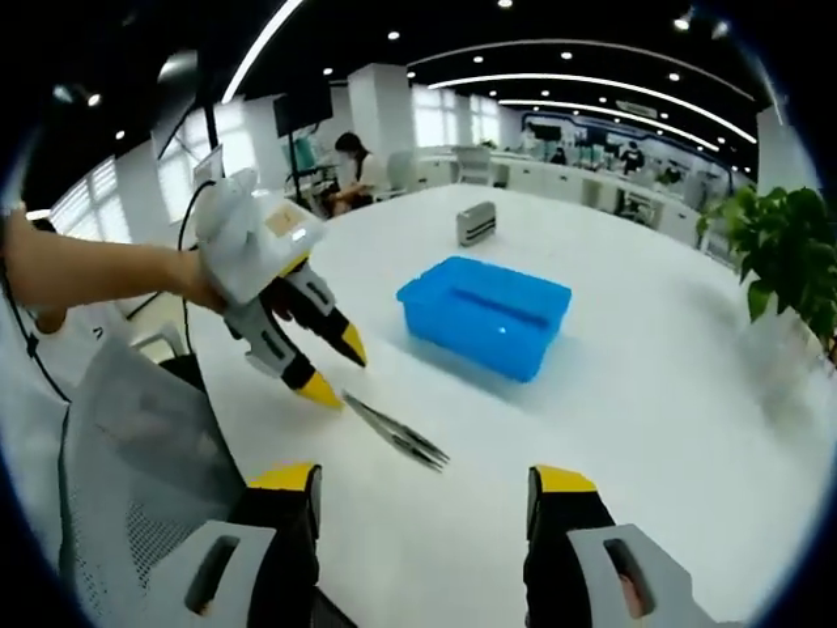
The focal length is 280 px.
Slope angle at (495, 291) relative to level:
78 degrees
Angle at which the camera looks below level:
35 degrees
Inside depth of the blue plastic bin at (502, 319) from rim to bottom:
51 mm
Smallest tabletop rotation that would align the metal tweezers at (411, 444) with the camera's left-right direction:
40 degrees
